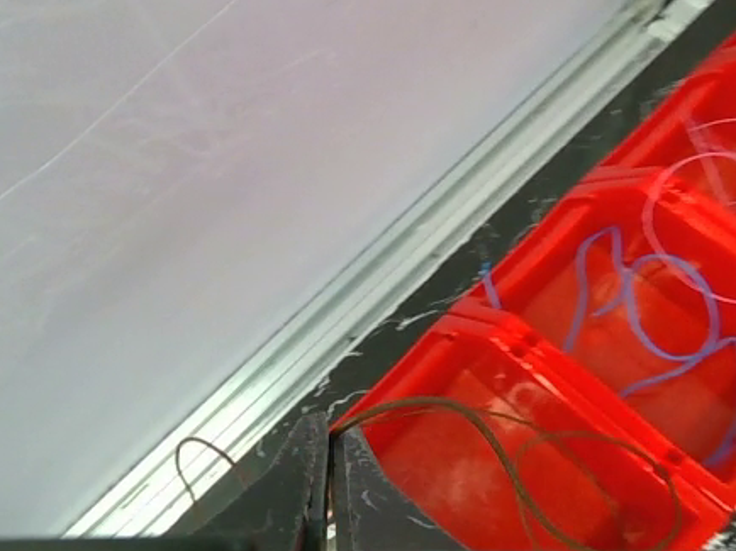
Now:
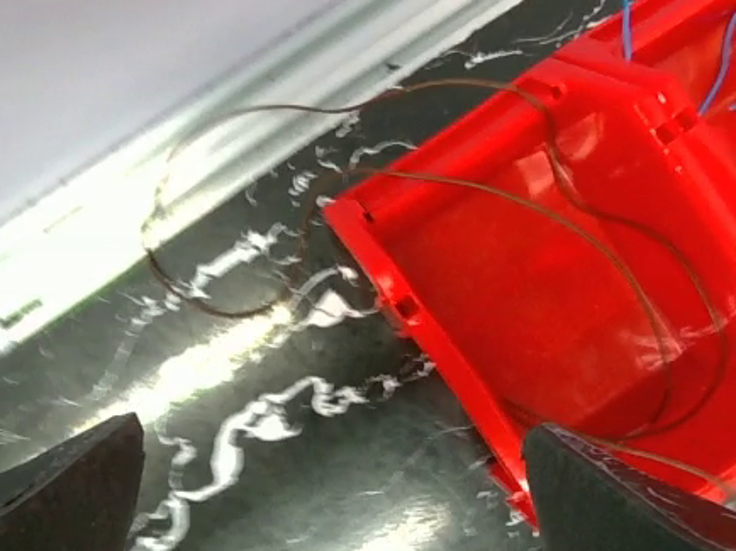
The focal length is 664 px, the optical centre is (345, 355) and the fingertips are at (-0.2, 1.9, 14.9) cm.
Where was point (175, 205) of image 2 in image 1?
[210, 466]
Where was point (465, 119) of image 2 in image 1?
[397, 366]
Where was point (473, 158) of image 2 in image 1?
[406, 392]
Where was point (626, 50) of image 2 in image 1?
[491, 299]
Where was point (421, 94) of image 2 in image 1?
[371, 353]
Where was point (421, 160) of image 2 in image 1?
[369, 401]
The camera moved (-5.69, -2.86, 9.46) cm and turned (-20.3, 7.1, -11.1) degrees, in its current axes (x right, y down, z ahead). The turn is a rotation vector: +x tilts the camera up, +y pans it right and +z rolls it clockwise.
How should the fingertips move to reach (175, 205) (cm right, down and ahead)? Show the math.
Same point in image 1: (210, 466)
Lens distortion: small
Without the rotation = (210, 466) rotated by (20.3, -7.1, 11.1) degrees = (123, 191)
Disparity in x = 123 - 175 = -52 px
Pixels from centre = 123 - 345 = -222 px
Depth = (focal length · move right - pixels from centre · move ahead) / disparity = (664 · (-5.69) - (-222) · 9.46) / (-52) = (-3778.16 - (-2100.12)) / (-52) = -1678.04 / (-52) = 32.3 cm
Right of the camera = (x - centre x) · depth / focal length = (175 - 345) · 32.3 / 664 = -8.3 cm
Down from the camera = (y - centre y) · depth / focal length = (205 - 355) · 32.3 / 664 = -7.3 cm
From the fingertips = (right, down, depth) - fingertips = (-8.3, -7.3, 32.3) - (-0.2, 1.9, 14.9) = (-8.1, -9.2, 17.4) cm
Is that point where the fingertips would close? no
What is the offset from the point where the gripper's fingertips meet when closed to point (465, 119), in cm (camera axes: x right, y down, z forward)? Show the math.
Same point in image 1: (397, 366)
Lens distortion: small
Without the rotation = (397, 366) rotated by (20.3, -7.1, 11.1) degrees = (335, 126)
Disparity in x = 335 - 465 = -130 px
Pixels from centre = 335 - 345 = -10 px
Depth = (focal length · move right - pixels from centre · move ahead) / disparity = (664 · (-5.69) - (-10) · 9.46) / (-130) = (-3778.16 - (-94.6)) / (-130) = -3683.56 / (-130) = 28.3 cm
Right of the camera = (x - centre x) · depth / focal length = (465 - 345) · 28.3 / 664 = 5.1 cm
Down from the camera = (y - centre y) · depth / focal length = (119 - 355) · 28.3 / 664 = -10.1 cm
From the fingertips = (right, down, depth) - fingertips = (5.1, -10.1, 28.3) - (-0.2, 1.9, 14.9) = (5.3, -12.0, 13.4) cm
Is that point where the fingertips would close? no
